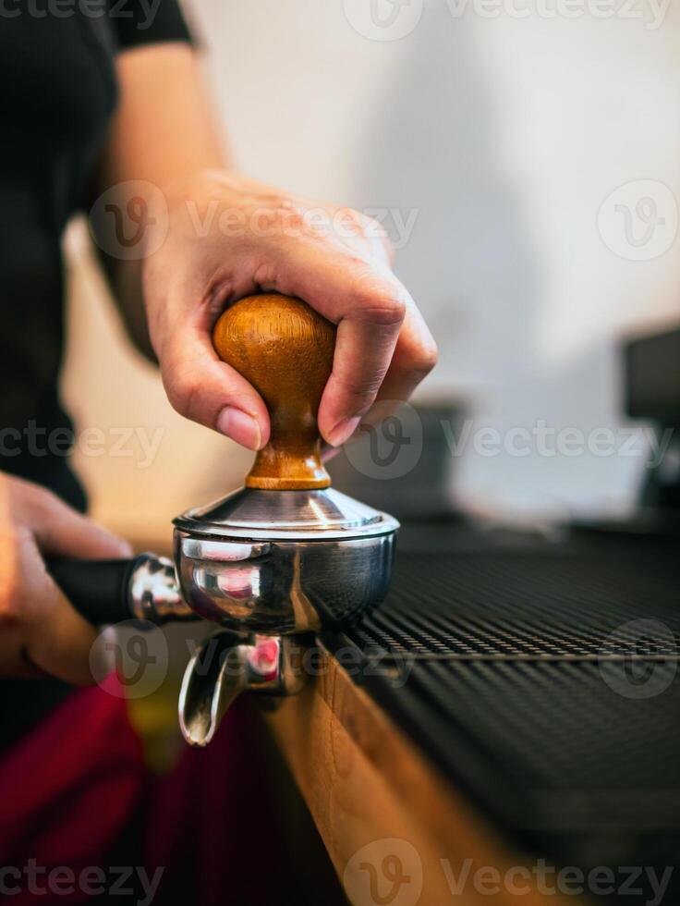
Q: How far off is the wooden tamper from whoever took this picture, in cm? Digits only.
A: 34.0
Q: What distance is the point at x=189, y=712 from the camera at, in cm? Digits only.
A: 33.9
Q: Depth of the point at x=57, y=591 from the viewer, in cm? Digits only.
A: 37.8
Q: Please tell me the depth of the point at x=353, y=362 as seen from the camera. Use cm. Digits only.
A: 33.6
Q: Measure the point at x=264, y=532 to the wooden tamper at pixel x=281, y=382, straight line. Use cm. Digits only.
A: 4.8
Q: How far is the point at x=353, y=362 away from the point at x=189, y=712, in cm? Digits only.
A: 11.8
